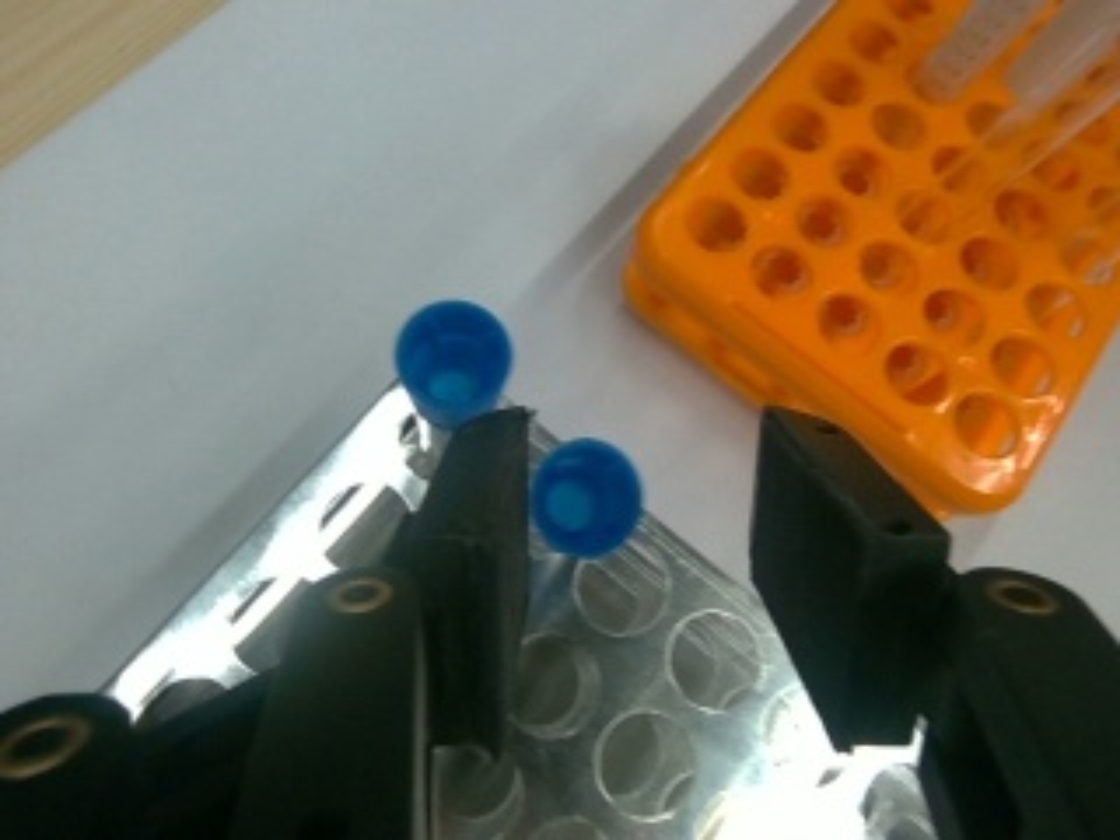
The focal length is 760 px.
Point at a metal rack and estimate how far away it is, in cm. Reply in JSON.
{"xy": [656, 684], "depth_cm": 14.8}
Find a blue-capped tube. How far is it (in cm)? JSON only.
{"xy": [586, 502], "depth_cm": 9.0}
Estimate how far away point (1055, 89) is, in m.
0.23
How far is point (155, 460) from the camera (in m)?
0.22
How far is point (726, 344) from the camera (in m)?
0.21
